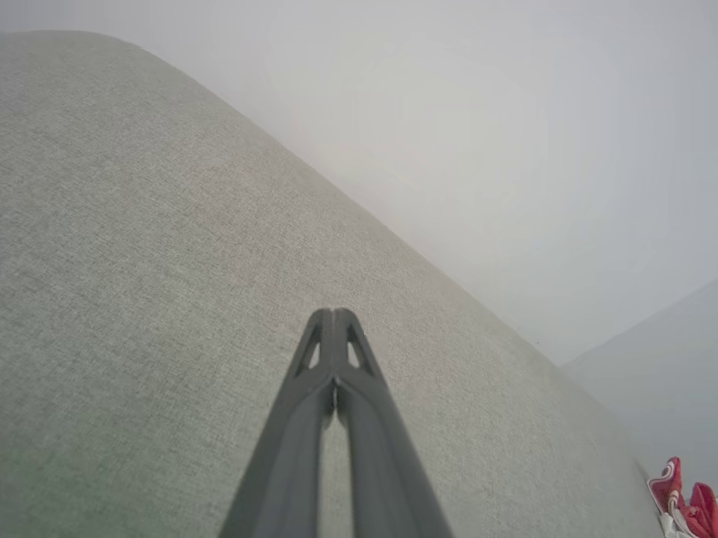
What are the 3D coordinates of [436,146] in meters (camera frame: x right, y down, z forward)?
(0.124, -0.199, 0.595)

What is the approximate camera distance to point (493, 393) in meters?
0.34

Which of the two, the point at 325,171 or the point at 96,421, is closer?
the point at 96,421

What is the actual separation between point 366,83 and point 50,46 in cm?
39.0

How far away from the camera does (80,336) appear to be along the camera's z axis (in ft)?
0.52

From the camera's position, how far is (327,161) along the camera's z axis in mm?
613

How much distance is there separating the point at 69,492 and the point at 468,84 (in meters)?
0.61

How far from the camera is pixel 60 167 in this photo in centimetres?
20.2

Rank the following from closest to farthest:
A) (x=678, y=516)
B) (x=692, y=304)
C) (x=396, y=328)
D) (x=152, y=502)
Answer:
(x=152, y=502) → (x=396, y=328) → (x=678, y=516) → (x=692, y=304)

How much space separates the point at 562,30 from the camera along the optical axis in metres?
0.49

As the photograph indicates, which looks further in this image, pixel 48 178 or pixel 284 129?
pixel 284 129

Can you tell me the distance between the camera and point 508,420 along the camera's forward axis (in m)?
0.33

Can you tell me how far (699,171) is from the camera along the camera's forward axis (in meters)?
0.58

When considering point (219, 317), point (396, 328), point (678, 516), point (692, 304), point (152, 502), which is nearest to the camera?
point (152, 502)

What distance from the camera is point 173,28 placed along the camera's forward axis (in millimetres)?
508

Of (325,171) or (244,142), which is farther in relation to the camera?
(325,171)

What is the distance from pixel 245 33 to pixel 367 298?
1.483ft

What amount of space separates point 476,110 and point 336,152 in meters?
0.23

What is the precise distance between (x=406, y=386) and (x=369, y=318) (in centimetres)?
5.8

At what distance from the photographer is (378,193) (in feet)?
2.11

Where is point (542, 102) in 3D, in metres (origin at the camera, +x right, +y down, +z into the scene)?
(0.273, -0.248, 0.547)

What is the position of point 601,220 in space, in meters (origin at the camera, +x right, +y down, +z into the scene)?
(0.424, -0.086, 0.654)

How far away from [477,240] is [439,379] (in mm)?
442
